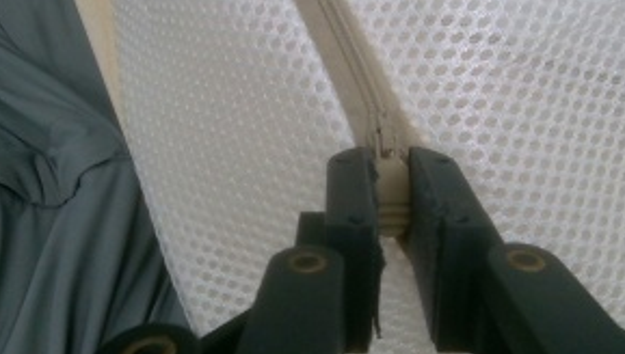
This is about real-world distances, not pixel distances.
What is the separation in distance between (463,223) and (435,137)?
5.4 cm

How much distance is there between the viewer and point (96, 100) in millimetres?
249

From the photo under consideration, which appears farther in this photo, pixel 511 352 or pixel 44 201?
pixel 44 201

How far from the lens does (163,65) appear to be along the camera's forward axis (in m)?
0.13

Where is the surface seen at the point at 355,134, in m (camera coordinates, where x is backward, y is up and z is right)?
(-0.106, 0.010, 0.010)

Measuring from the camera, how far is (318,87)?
0.11 meters

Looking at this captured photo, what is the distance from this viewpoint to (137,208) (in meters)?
0.23

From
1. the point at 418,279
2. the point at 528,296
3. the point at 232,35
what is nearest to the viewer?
the point at 528,296

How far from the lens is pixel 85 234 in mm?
221

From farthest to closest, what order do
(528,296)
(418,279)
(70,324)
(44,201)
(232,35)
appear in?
(44,201) → (70,324) → (232,35) → (418,279) → (528,296)

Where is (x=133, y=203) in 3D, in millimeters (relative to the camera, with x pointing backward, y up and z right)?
(-232, -13, -86)

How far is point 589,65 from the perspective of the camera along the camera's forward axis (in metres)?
0.13

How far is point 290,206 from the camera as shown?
0.371 feet

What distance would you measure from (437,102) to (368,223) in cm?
6.2

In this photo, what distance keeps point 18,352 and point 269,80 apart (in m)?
0.17

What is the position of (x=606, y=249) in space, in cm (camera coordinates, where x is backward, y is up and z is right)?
(-13.1, -2.1, 8.5)

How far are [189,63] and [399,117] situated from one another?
0.06 metres

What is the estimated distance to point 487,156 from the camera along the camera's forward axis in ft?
0.42

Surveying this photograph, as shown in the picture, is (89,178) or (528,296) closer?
(528,296)

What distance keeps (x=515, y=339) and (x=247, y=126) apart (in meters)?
0.08

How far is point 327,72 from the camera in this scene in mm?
106

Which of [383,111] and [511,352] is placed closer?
[511,352]

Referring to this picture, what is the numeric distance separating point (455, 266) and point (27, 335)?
19.4 cm
